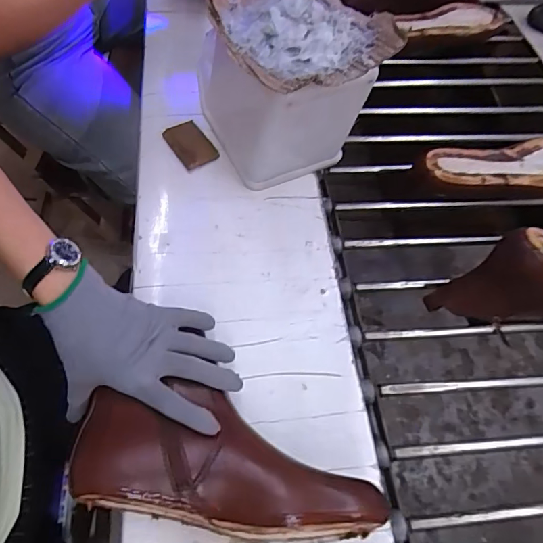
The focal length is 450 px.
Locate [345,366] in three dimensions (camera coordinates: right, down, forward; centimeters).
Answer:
(7.0, 9.2, 51.2)

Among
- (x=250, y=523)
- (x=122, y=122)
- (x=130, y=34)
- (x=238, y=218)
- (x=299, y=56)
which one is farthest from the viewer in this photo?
(x=130, y=34)

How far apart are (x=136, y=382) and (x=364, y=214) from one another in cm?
40.0

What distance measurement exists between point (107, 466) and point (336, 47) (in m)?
0.434

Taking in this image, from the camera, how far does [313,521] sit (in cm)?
37.1

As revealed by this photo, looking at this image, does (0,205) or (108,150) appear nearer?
(0,205)

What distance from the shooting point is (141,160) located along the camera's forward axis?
22.02 inches

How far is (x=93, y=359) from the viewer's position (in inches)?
15.21

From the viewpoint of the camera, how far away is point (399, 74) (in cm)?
79.4

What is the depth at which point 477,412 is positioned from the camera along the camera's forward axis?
2.452ft

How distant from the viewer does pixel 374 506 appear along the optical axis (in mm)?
400

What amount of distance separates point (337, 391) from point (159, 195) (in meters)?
0.292

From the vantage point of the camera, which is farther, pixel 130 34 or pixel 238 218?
pixel 130 34

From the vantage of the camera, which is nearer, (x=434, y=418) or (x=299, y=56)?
(x=299, y=56)

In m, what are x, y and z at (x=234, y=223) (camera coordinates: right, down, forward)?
(-0.047, -0.061, 0.544)

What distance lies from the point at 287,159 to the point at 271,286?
162mm

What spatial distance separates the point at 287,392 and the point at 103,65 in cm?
63.9

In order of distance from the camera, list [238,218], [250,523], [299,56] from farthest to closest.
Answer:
[238,218], [299,56], [250,523]

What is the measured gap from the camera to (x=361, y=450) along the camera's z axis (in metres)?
0.485

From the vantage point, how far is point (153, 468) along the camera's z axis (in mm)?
392

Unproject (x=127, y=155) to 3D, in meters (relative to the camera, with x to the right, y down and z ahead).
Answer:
(-0.240, -0.193, 0.694)

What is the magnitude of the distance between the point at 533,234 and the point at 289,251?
263 mm

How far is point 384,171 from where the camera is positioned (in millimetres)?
682
